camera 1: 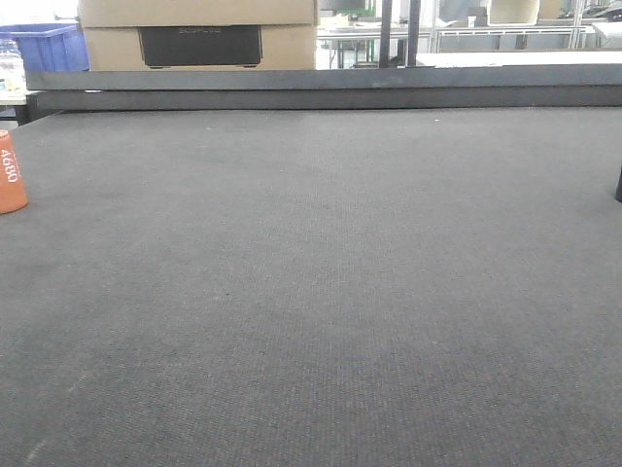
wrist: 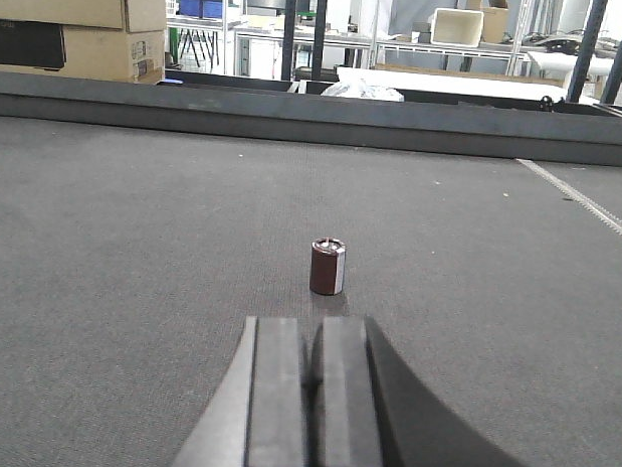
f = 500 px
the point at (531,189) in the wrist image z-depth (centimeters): 73.7
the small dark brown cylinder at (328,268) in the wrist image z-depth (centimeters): 41.2
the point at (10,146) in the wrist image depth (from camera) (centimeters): 72.4
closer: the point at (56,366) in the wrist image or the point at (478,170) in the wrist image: point at (56,366) in the wrist image
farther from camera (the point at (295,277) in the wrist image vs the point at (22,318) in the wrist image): point at (295,277) in the wrist image
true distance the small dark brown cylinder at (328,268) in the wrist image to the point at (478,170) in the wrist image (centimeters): 48.4
